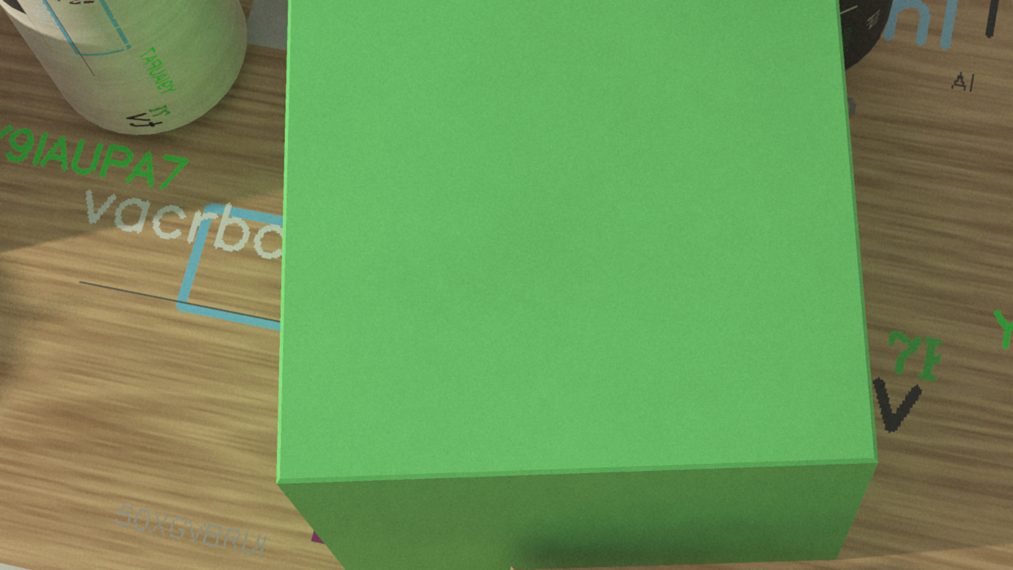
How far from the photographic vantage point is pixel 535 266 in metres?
0.38

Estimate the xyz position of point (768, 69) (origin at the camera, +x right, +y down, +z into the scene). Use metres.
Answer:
(0.054, -0.045, 0.392)

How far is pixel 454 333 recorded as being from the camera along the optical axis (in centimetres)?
37.8

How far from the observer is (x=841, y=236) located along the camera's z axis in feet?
1.24

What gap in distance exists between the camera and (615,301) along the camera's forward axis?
0.38 m

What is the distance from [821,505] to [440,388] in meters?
0.09

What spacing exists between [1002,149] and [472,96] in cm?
16.0

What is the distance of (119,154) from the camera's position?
0.50m

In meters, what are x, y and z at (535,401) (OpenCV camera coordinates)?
(0.006, 0.023, 0.372)

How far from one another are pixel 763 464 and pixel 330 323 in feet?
0.30

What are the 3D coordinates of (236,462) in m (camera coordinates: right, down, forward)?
(-0.067, 0.044, 0.471)

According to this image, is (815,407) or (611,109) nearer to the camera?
(815,407)

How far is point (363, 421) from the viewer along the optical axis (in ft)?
1.22

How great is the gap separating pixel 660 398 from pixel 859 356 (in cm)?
4.0

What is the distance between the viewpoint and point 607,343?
14.75 inches

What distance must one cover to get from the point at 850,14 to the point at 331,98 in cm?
13.7

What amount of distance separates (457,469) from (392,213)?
5.6 centimetres

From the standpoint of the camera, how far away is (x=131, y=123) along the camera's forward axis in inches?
19.35

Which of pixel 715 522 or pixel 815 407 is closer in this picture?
pixel 815 407

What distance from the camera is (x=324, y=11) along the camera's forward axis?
1.327 feet

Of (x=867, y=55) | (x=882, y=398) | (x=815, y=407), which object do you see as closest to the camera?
(x=815, y=407)

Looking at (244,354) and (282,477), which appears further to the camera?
(244,354)

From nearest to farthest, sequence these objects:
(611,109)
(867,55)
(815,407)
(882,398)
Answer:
(815,407) < (611,109) < (882,398) < (867,55)
